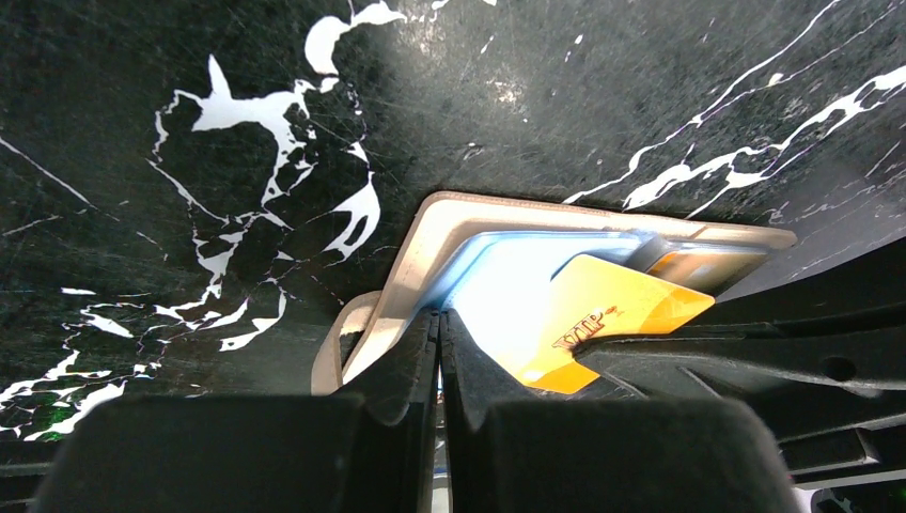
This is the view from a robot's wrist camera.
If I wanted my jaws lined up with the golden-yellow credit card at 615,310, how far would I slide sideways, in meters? 0.062 m right
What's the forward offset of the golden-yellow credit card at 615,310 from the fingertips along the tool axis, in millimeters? roughly 8 mm
